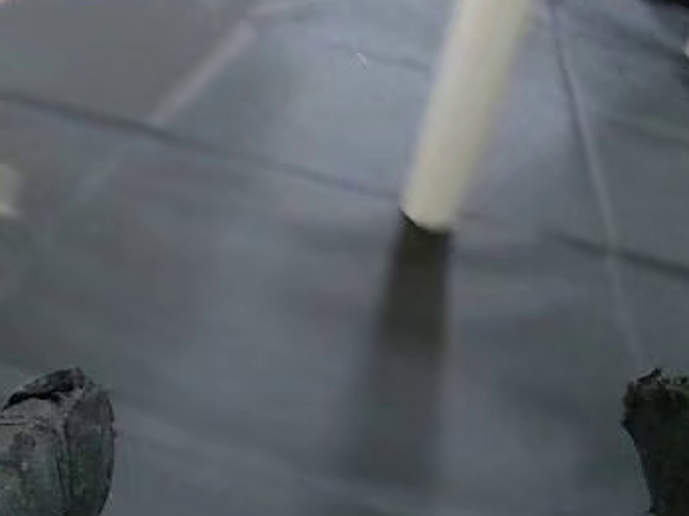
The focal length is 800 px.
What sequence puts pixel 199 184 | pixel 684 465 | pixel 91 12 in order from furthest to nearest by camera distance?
1. pixel 91 12
2. pixel 199 184
3. pixel 684 465

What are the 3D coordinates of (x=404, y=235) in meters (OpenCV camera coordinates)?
(0.026, -0.010, 0.362)

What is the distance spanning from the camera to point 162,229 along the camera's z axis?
1.061 ft

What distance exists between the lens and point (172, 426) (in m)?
0.236

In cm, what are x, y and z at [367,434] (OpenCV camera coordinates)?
(0.7, 5.6, 25.2)

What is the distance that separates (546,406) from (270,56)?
0.310m

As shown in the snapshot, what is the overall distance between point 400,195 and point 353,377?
0.464 feet

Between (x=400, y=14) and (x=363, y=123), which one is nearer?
(x=363, y=123)

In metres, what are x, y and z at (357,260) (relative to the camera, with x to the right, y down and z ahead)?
(0.005, 0.002, 0.336)

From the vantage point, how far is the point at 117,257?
0.301 metres

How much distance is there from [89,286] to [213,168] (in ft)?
0.362

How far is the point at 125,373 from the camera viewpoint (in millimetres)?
250

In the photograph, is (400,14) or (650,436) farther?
(400,14)

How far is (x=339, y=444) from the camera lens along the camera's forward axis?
0.246 meters

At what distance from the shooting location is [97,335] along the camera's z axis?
0.261 m

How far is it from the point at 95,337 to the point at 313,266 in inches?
3.86

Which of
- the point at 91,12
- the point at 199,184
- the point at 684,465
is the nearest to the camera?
the point at 684,465

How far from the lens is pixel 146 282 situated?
0.958 ft

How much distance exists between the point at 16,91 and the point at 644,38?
1.818ft

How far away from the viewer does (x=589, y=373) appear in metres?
0.307

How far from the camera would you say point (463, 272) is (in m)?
0.348

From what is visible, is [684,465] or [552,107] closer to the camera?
[684,465]

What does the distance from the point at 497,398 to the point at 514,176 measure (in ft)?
0.621
